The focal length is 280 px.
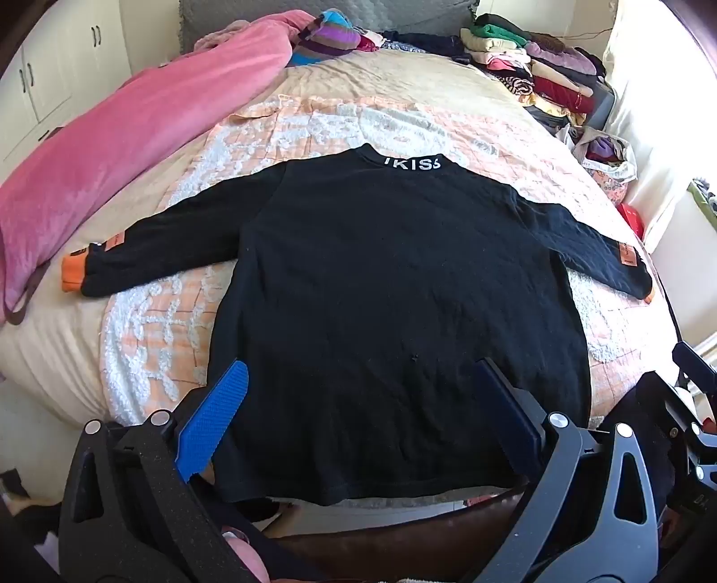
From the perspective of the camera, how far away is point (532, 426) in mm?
62

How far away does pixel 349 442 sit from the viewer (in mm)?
202

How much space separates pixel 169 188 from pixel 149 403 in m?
0.350

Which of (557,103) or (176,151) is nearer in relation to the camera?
(176,151)

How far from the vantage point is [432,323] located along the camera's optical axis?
0.254 m

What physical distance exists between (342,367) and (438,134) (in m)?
0.509

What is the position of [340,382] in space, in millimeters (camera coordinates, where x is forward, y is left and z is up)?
(221, 14, -80)

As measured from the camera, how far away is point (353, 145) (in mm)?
446

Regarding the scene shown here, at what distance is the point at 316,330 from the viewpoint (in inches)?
9.53

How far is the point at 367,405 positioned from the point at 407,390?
0.037m

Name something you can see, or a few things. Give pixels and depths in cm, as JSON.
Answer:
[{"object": "black sweater", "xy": [381, 287], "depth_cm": 27.3}]

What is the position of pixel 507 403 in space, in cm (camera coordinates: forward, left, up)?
(7.7, -5.0, -3.9)

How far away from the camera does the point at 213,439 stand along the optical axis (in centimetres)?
7.6

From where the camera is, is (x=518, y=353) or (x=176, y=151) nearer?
(x=518, y=353)

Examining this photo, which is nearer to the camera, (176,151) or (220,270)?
(220,270)

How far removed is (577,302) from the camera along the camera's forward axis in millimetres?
287

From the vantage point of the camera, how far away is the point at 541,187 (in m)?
0.436

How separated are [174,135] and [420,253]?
565mm
